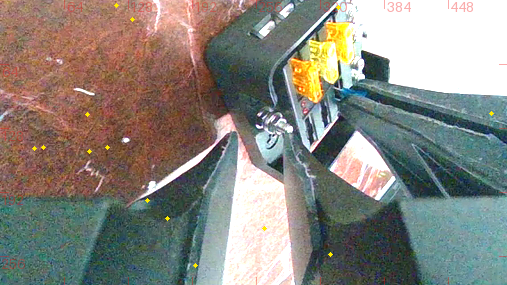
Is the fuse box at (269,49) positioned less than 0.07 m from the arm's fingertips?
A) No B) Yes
B
